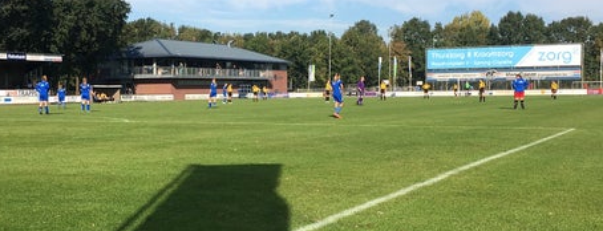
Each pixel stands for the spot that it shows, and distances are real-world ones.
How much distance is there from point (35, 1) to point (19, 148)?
190 feet

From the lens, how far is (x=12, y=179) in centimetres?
919

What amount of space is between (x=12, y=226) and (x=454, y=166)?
23.0 ft

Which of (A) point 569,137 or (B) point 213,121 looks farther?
(B) point 213,121

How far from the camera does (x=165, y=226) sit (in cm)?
630

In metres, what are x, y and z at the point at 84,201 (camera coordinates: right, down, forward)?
(-2.59, 1.02, 7.63)

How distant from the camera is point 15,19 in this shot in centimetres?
6658

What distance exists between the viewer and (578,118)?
24810 millimetres

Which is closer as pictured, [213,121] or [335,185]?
[335,185]

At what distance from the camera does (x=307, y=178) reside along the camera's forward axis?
31.1ft

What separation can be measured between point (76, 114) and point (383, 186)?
2575 centimetres

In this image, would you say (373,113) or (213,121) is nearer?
(213,121)

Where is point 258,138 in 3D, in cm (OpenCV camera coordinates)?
(-109, 59, 1628)

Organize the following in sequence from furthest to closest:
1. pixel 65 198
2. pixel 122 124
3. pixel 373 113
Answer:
pixel 373 113 → pixel 122 124 → pixel 65 198

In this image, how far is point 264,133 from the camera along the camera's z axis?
59.4 ft

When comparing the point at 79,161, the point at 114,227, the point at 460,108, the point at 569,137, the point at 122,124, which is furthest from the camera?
the point at 460,108

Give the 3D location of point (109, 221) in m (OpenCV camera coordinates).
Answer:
(-1.97, 1.08, 6.55)

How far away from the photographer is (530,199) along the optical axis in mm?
7737

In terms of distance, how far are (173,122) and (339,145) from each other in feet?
35.2

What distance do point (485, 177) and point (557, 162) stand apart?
2427 millimetres

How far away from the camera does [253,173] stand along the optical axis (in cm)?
1003

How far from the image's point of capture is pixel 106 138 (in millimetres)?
16399

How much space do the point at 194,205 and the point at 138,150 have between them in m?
6.36
